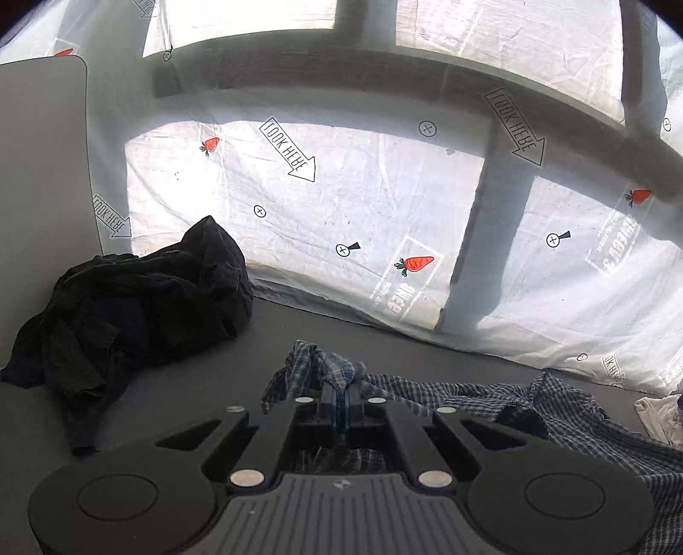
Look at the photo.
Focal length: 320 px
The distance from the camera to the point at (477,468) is 2.5 in.
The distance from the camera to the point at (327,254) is 24.4 in.
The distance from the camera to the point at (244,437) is 3.3 in.
